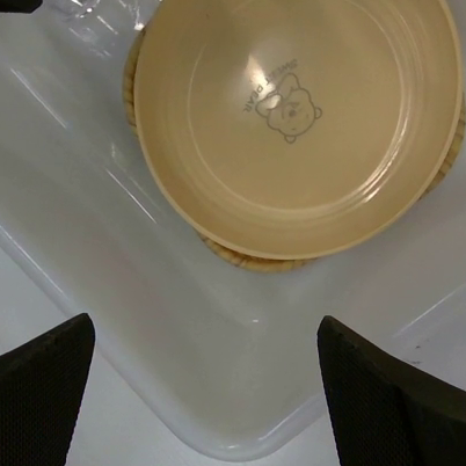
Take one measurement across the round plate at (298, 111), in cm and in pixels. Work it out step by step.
Actual span ≈ 19.8 cm
Opposite edges: (138, 125), (456, 125)
Apparent span = 456 - 138 = 318 px
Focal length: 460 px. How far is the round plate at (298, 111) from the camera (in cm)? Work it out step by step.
Depth = focal length · actual span / apparent span = 460 · 19.8 / 318 = 28.6 cm
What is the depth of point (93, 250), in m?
0.295
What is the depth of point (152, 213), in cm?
36.2
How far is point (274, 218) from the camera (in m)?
0.317
